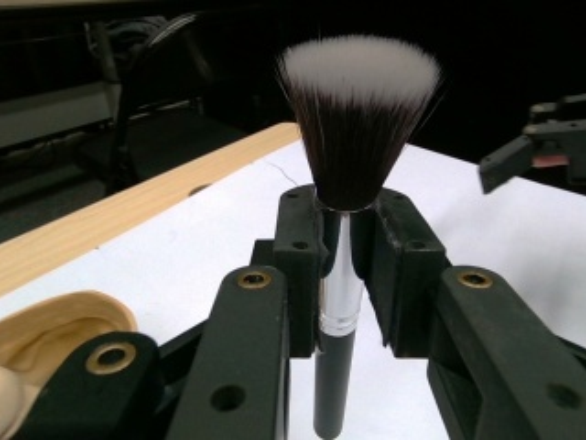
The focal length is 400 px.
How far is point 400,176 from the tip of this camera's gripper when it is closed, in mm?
393

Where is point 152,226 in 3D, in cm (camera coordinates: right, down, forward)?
(-13.3, 0.6, 38.6)

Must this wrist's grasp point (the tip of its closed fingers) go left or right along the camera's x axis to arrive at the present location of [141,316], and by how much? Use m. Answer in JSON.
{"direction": "left", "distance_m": 0.127}

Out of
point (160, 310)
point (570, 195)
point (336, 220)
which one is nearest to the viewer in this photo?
point (336, 220)

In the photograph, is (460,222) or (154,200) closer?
(460,222)

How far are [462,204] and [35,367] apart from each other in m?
0.401

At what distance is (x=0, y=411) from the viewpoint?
144 millimetres

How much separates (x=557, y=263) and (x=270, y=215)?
277mm

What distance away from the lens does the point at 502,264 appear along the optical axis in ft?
1.152

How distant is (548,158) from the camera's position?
0.828ft

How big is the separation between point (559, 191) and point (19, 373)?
53.7 cm

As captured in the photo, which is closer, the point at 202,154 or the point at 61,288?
the point at 61,288

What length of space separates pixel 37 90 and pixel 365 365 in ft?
5.870

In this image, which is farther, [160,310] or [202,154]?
[202,154]

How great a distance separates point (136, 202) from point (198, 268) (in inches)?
6.31

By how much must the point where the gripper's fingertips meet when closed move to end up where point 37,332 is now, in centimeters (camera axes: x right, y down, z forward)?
(-14.6, 5.5, 9.8)

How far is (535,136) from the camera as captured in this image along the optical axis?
247 mm

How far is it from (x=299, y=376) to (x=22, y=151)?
2076 mm

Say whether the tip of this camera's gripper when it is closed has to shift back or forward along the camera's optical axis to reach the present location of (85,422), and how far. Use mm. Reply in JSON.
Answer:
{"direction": "back", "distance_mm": 62}

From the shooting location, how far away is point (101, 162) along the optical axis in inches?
38.14

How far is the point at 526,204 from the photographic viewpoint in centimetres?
43.6

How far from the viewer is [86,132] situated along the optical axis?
2062mm

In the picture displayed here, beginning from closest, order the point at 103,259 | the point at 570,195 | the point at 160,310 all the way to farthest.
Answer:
the point at 160,310 < the point at 103,259 < the point at 570,195

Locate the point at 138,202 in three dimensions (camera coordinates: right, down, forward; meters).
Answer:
(-0.173, -0.020, 0.455)

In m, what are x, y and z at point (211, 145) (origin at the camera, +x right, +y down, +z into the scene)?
(-0.205, -0.188, 1.020)

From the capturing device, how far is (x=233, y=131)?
3.617 ft

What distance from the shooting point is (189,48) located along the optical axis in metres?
0.814
